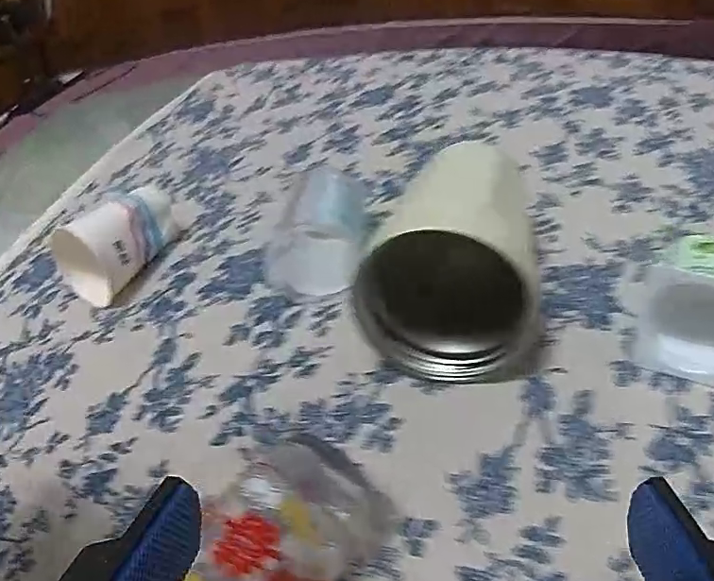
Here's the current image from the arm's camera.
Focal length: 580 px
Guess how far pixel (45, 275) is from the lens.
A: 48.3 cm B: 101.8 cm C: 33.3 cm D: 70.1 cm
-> A: 48.3 cm
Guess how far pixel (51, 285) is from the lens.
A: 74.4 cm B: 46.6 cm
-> B: 46.6 cm
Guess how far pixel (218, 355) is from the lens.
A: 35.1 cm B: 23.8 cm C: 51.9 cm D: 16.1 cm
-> A: 35.1 cm
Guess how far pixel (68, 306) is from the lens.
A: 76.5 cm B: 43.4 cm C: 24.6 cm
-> B: 43.4 cm
